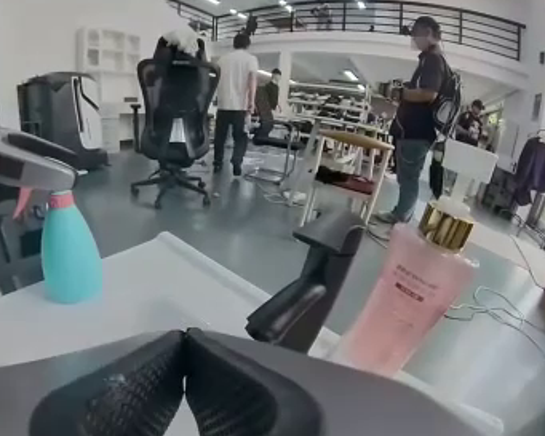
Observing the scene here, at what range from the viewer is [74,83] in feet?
5.274

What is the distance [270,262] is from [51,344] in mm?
1220

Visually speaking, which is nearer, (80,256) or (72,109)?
(80,256)

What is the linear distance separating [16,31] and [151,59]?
212.2 cm

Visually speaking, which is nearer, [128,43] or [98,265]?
[98,265]

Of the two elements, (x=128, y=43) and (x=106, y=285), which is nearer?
(x=106, y=285)

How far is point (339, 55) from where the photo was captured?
534.2 cm

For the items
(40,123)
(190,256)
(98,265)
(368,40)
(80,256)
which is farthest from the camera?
(368,40)

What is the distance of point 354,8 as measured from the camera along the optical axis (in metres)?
4.796

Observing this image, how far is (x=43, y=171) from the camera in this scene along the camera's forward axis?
15.7cm

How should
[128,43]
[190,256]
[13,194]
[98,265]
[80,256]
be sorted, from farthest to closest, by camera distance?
[128,43], [190,256], [98,265], [80,256], [13,194]

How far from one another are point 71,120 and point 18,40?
125.8 centimetres

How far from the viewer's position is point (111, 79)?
9.069 ft

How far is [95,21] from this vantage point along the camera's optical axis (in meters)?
2.179

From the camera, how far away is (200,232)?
1510 mm

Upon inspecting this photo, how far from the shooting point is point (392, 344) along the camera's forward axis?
207mm

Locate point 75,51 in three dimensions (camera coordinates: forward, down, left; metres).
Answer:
(2.091, -2.300, 2.412)

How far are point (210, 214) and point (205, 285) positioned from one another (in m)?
1.437

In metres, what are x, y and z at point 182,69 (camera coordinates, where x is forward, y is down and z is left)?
(1.269, -0.920, 0.488)

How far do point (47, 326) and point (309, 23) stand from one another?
23.834 ft

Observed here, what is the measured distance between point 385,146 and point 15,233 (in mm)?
1918

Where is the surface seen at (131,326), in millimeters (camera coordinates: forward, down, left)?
(263, 147, 172)

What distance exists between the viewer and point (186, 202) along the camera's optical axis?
6.211 feet
